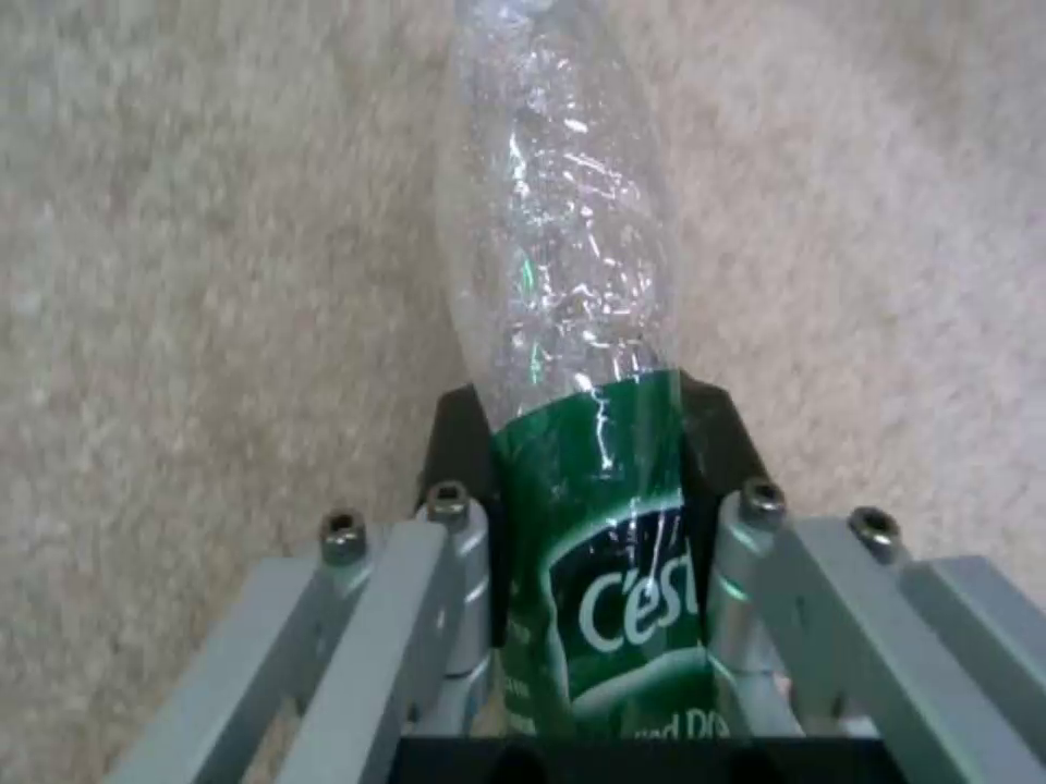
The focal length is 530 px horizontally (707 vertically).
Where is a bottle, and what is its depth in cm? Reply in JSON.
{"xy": [554, 208], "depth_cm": 10.8}
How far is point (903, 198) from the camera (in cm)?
21.9
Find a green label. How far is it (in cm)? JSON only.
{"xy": [605, 660], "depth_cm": 9.6}
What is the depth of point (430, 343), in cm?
14.2
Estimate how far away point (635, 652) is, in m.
0.096
